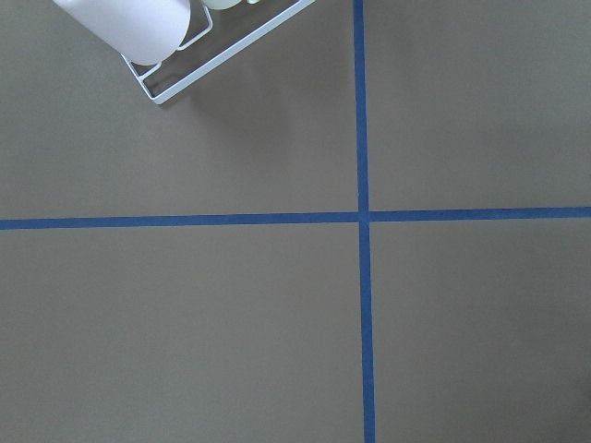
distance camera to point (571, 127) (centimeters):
39
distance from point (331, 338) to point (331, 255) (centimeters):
8
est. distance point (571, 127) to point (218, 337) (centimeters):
38
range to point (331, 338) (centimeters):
40
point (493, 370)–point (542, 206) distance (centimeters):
15
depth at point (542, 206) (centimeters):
39
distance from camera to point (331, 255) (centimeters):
40
